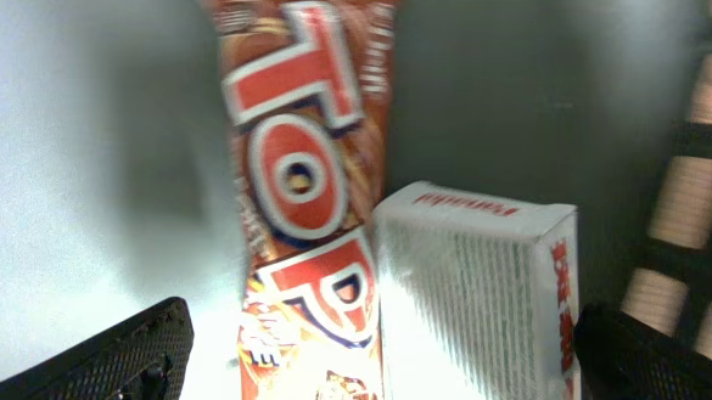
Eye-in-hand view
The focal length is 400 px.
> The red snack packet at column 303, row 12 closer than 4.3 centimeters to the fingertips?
no
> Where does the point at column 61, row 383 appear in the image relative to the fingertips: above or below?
below
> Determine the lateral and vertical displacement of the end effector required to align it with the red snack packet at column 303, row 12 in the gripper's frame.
left: 1.8 centimeters / up: 6.7 centimeters
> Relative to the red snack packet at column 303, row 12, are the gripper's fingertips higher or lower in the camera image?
lower
